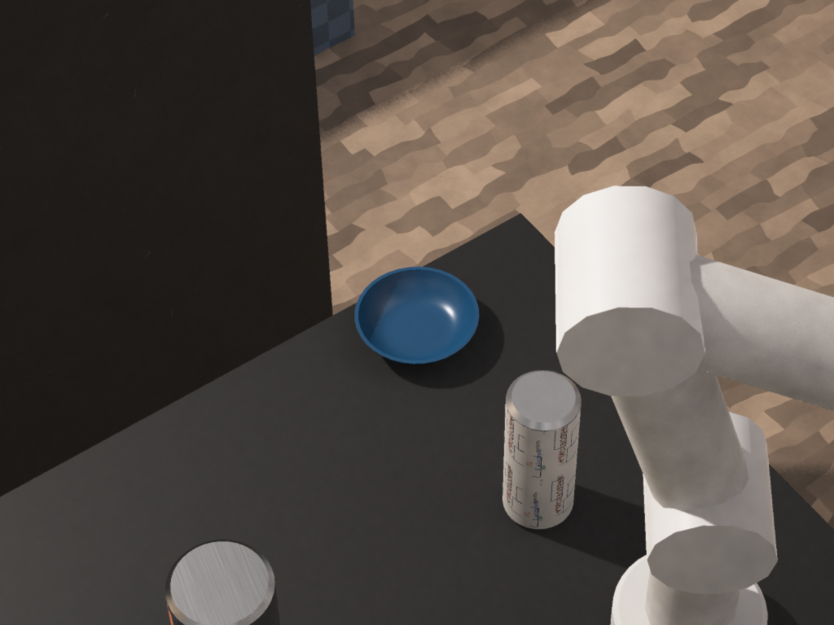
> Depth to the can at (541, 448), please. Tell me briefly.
Around 1.48 m.
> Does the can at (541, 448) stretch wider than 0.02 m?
Yes.
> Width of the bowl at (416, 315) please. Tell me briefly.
Close to 0.10 m.
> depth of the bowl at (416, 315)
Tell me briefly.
About 1.69 m from the camera.
